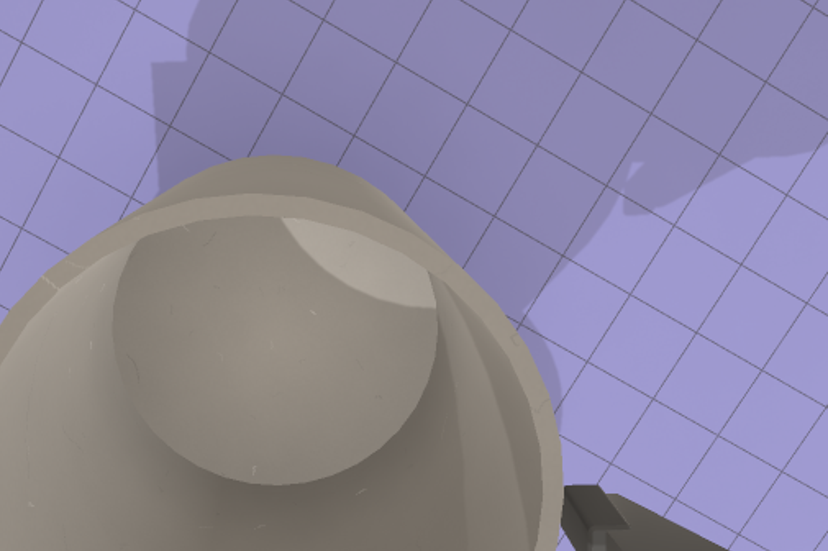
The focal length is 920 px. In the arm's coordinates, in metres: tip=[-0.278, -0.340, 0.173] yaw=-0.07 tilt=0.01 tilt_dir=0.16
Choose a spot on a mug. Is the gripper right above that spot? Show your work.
Mug: pixel (256, 410)
Where the gripper would land: (274, 374)
Gap right in the picture ~ -0.004 m
Gap up in the picture ~ -0.009 m
Picture right, in the arm's axes = (cos(yaw), sin(yaw)) = (cos(-0.07), sin(-0.07)) = (0.998, -0.070)
Picture up, in the arm's axes = (-sin(yaw), cos(yaw)) = (0.070, 0.998)
Move = gap right * picture right + gap up * picture up = -0.004 * (0.998, -0.070) + (-0.009) * (0.070, 0.998) = (-0.005, -0.009) m
Goal = tip + move = (-0.278, -0.340) + (-0.005, -0.009) = (-0.283, -0.349) m
Length of the move = sqrt((-0.005)**2 + (-0.009)**2) = 0.010 m
Lined up (within 0.02 m)? 0.010 < 0.02, so yes
